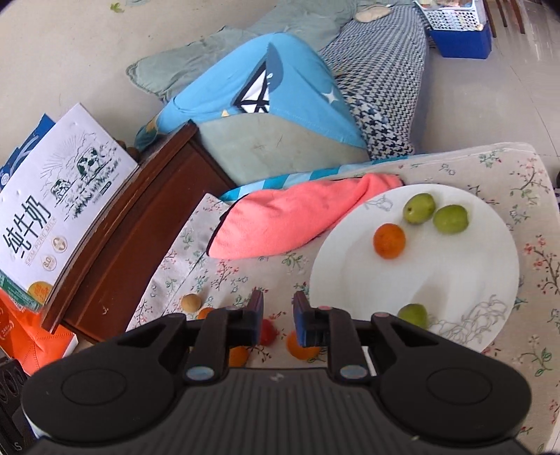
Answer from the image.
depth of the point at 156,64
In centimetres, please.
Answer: Approximately 64.6 centimetres
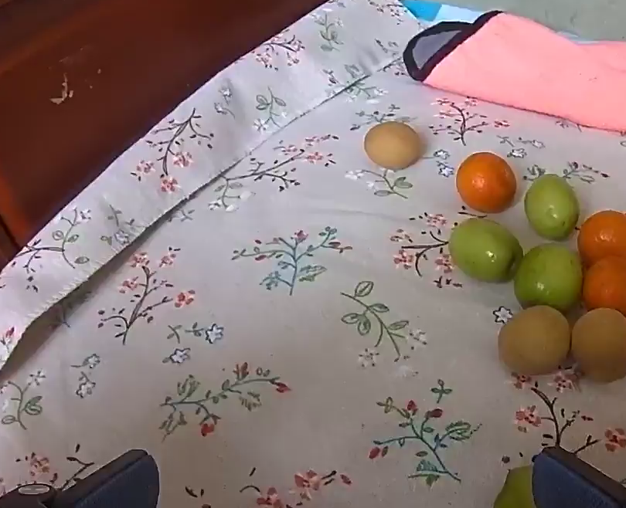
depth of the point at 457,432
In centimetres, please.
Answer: Approximately 20.6 centimetres
